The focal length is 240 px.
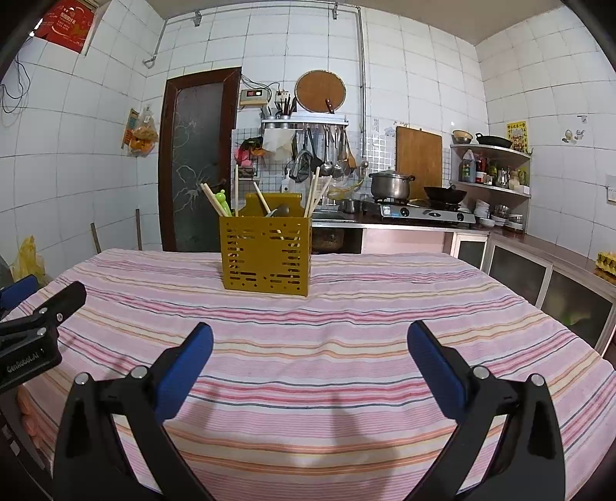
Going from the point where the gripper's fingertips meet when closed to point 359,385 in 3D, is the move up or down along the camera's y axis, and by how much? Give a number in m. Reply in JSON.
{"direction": "down", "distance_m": 0.091}

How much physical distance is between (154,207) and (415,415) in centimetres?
203.4

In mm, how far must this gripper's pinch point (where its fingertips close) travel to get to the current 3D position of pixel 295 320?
189

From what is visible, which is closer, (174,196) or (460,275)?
(460,275)

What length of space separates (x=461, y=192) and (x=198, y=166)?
1858mm

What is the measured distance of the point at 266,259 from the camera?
0.386m

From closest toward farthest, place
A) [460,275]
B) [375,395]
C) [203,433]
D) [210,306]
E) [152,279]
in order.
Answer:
[203,433] < [375,395] < [210,306] < [152,279] < [460,275]

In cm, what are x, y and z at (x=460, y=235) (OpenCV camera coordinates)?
(91.1, -10.3, 121.8)

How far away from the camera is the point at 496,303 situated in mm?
311

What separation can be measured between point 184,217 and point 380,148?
1.590m

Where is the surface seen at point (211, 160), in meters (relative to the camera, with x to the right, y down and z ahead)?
(-0.721, -0.681, 1.556)

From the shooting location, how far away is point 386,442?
13.3cm

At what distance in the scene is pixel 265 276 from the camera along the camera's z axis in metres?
0.393

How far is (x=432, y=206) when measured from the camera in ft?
4.597

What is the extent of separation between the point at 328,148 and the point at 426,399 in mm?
1580

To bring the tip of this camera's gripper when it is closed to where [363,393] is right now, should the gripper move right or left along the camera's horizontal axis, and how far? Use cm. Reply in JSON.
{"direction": "right", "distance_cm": 5.0}

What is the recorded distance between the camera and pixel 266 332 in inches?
11.11

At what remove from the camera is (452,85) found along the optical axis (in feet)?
4.759

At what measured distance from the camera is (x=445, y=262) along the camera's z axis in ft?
1.734

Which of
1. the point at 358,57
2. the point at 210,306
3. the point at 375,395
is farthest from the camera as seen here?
the point at 358,57

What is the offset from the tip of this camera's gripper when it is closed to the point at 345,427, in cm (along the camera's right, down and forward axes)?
(2.8, 10.5, 2.4)

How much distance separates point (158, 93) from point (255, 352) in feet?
7.036

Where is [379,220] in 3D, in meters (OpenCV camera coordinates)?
(0.379, -0.175, 1.235)

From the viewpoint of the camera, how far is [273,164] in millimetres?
1572

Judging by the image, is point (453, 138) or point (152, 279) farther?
point (453, 138)

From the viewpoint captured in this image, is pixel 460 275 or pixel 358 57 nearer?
pixel 460 275

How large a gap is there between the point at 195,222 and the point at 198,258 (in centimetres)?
131.8
